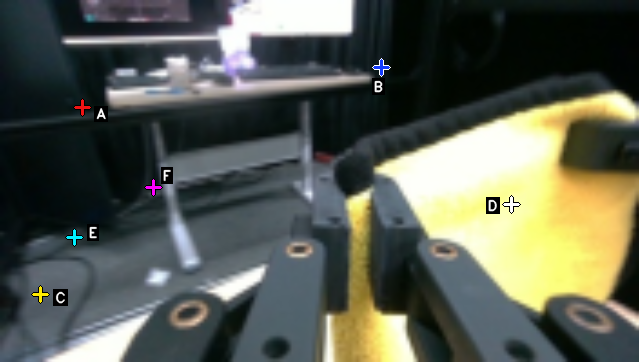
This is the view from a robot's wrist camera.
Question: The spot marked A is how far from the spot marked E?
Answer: approx. 0.7 m

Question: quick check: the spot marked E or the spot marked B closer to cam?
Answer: the spot marked E

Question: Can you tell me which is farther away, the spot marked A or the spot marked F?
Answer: the spot marked F

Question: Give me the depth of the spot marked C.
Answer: approx. 1.2 m

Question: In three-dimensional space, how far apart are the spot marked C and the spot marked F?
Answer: approx. 0.7 m

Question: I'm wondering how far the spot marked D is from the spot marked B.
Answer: approx. 2.2 m

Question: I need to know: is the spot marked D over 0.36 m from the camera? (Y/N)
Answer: N

